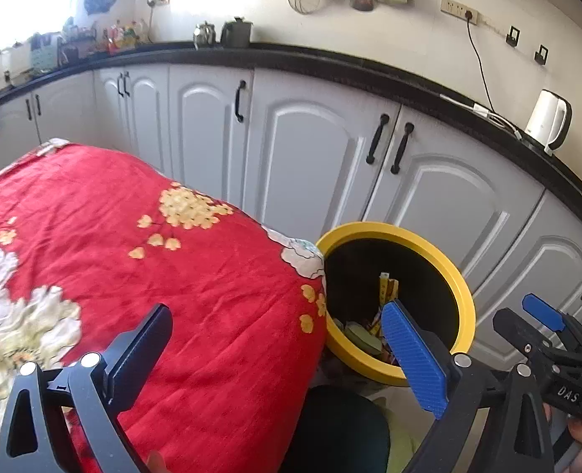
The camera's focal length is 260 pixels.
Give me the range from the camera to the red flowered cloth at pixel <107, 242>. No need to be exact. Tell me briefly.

Around 226 millimetres.

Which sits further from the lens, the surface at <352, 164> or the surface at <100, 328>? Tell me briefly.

Farther: the surface at <352, 164>

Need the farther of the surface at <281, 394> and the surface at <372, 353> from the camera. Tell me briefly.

Farther: the surface at <372, 353>

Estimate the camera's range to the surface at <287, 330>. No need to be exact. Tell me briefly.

Approximately 203 millimetres.

